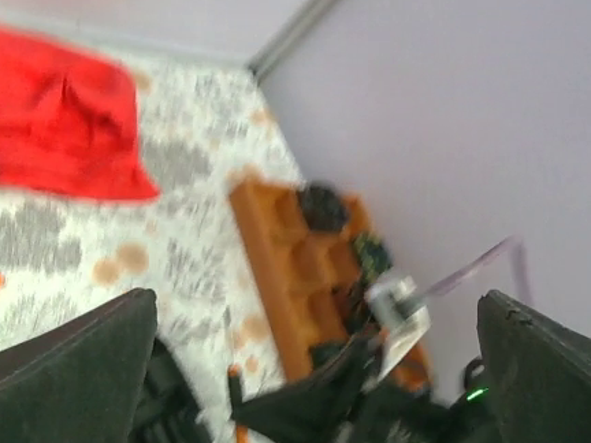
[request] Work out which of the spot at x=309, y=64 and the spot at x=86, y=40 is closer to the camera.
[a] the spot at x=309, y=64 [b] the spot at x=86, y=40
[reply] b
[request] Work out which of the spot at x=162, y=263 and the spot at x=313, y=131 is closer to the camera.
[a] the spot at x=162, y=263 [b] the spot at x=313, y=131
[reply] a
[request] Work out which of the spot at x=34, y=142 and the spot at x=355, y=302 is closer to the camera.
[a] the spot at x=355, y=302 [b] the spot at x=34, y=142
[reply] b
